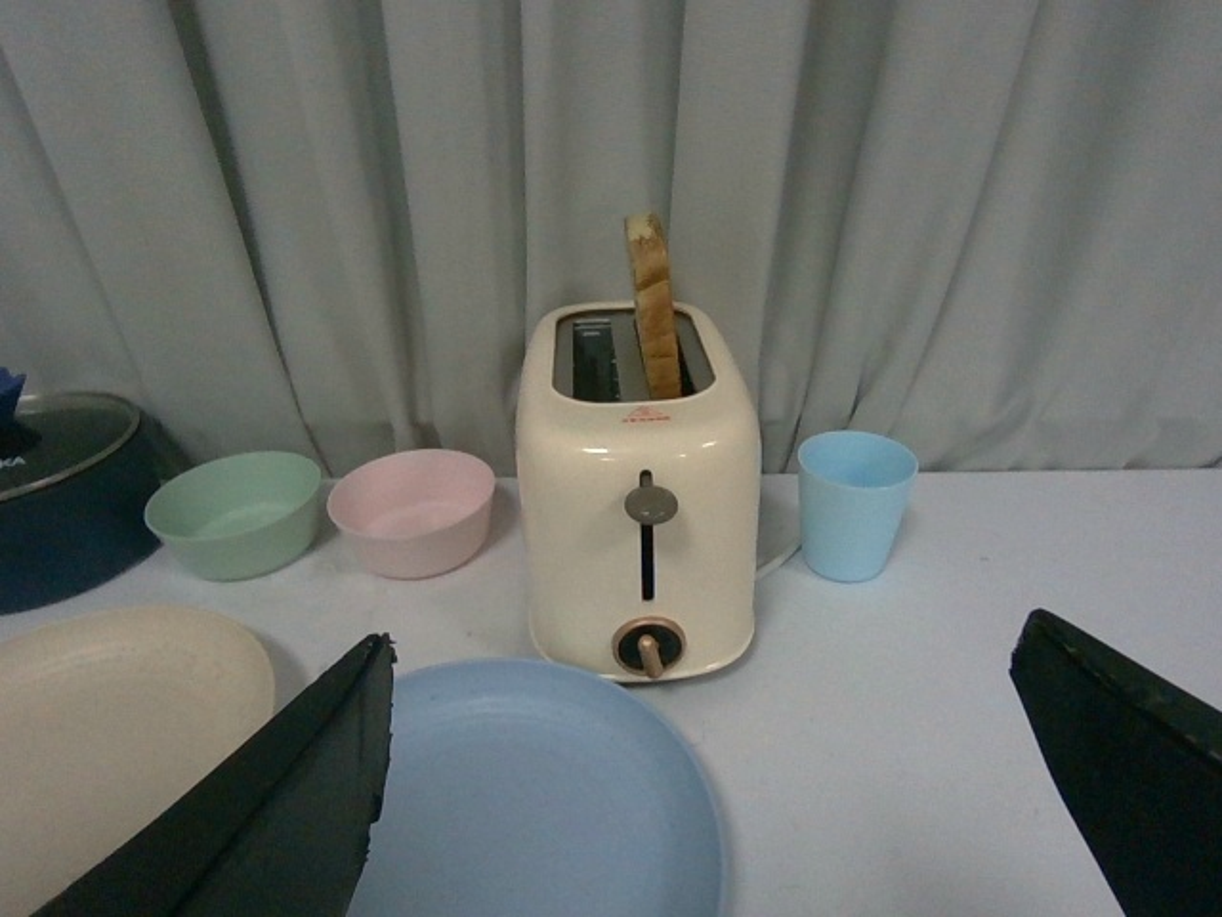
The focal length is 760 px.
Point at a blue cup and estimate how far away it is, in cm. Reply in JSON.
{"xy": [867, 491], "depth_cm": 46.0}
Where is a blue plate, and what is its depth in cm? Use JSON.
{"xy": [545, 797], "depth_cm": 37.0}
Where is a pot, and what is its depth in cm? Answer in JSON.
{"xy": [79, 467], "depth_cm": 49.7}
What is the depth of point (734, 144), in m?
0.459
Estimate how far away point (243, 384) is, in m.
0.576
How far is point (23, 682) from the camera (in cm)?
43.6
